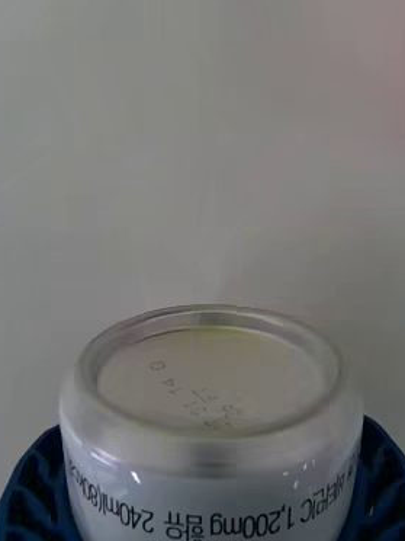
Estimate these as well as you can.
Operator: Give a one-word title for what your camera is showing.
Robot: Can
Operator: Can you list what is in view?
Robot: I can see an upside-down metal can with printed text, dark blue ridged parts on either side of it, and a plain pale background.
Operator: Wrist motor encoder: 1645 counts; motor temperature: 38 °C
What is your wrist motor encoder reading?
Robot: 1645 counts
Operator: Based on this photo, what's the distance between the point @ (156, 54) and the surface at (277, 189)? I need it in inches.
Robot: 1.6 inches
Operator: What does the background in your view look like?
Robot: It is a plain, pale grey surface with a faint pinkish tint in the upper right corner.
